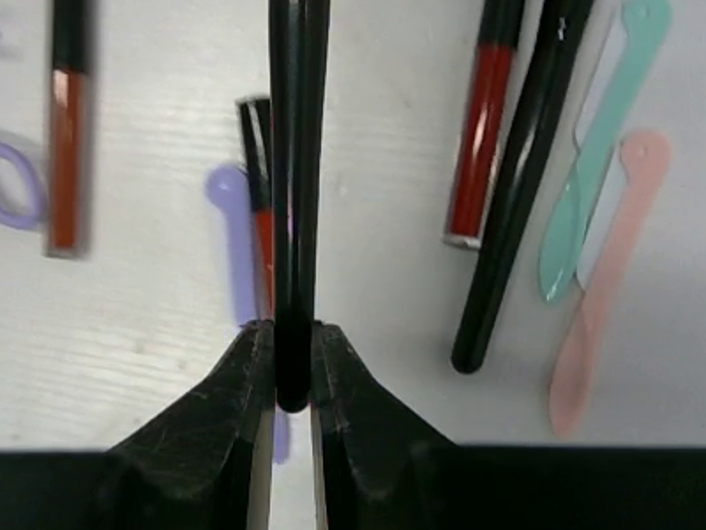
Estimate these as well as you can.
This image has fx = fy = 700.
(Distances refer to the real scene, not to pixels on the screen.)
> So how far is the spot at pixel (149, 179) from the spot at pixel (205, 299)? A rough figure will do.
5 cm.
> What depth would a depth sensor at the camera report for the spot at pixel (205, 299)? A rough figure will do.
25 cm.
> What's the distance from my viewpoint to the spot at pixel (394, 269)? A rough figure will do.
24 cm.
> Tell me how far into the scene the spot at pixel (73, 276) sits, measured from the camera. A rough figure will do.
25 cm.
